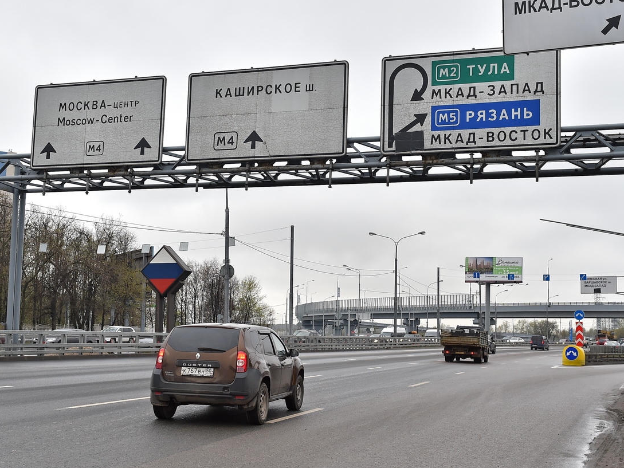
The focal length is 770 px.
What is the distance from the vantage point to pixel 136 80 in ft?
86.4

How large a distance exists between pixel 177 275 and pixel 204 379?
1951 centimetres

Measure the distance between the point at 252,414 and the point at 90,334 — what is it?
1009 inches

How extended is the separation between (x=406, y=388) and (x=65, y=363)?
14.1 meters

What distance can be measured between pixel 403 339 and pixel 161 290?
156 feet

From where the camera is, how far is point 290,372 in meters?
14.1

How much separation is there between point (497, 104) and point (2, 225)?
147 feet

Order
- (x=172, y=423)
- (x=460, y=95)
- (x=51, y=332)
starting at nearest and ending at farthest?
1. (x=172, y=423)
2. (x=460, y=95)
3. (x=51, y=332)

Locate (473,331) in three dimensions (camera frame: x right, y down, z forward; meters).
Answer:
(8.96, 5.43, 43.78)

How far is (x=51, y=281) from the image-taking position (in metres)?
63.8

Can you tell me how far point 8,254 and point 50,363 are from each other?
33.7 m

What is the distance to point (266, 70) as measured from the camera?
24.9 meters

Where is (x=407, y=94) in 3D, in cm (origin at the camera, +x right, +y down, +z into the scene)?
(290, -427, 2379)

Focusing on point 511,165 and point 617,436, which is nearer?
point 617,436

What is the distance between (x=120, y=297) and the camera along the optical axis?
72.8 metres

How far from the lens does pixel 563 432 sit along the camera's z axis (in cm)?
1306

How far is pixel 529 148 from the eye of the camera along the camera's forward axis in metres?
22.5

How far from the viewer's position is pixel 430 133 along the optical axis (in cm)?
2327

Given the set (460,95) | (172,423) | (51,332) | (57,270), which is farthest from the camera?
(57,270)

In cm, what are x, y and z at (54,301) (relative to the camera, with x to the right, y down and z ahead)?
(-2143, 559, 6363)

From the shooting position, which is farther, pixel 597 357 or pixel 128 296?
pixel 128 296

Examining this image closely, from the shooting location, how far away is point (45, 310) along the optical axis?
71.1 m
